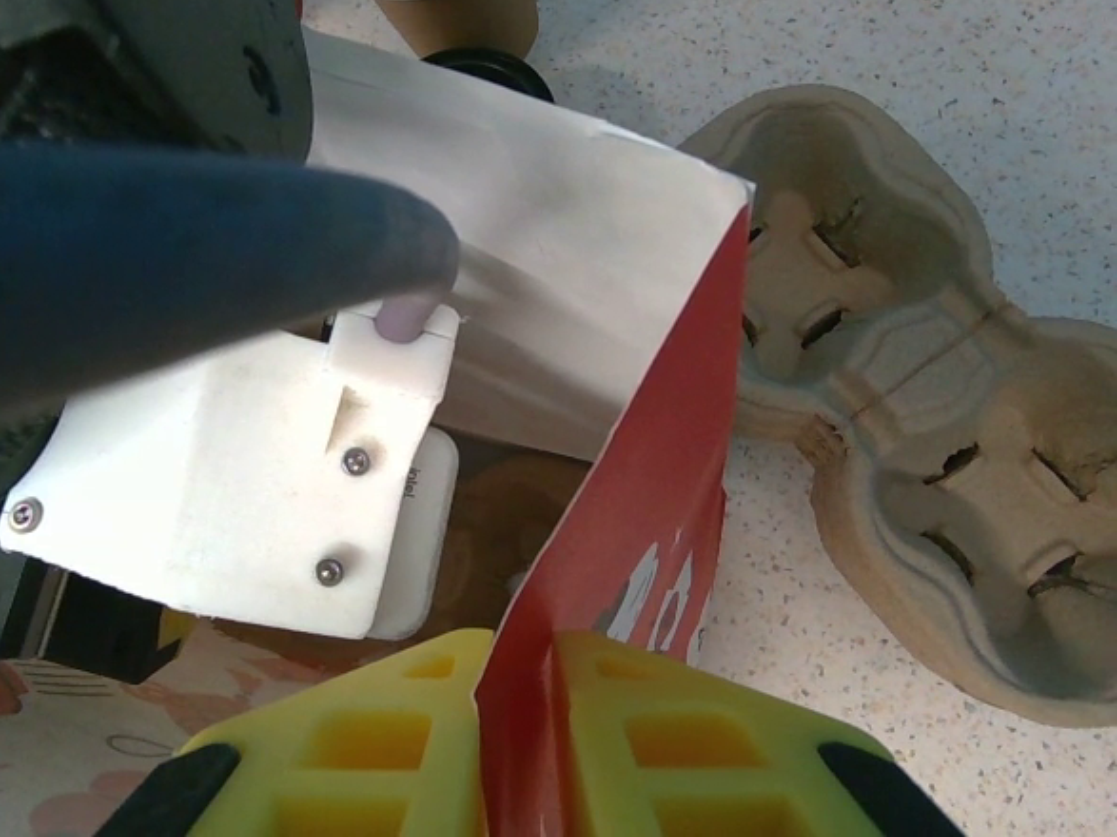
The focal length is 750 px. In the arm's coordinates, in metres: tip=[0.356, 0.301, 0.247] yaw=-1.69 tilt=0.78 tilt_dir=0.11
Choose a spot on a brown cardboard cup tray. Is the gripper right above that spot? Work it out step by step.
Brown cardboard cup tray: pixel (889, 440)
Going straight down, the gripper lands at: (521, 664)
Gap right in the picture: about 0.085 m
Gap up in the picture: about 0.056 m
Picture right, in the arm's axes = (cos(yaw), sin(yaw)) = (cos(-1.69), sin(-1.69)) = (-0.119, -0.993)
Picture up, in the arm's axes = (-sin(yaw), cos(yaw)) = (0.993, -0.119)
Move = gap right * picture right + gap up * picture up = 0.085 * (-0.119, -0.993) + 0.056 * (0.993, -0.119) = (0.045, -0.091) m
Goal = tip + move = (0.356, 0.301) + (0.045, -0.091) = (0.401, 0.210) m
Length of the move = sqrt(0.045^2 + (-0.091)^2) = 0.102 m
Lined up (within 0.02 m)? 0.102 >= 0.02, so no
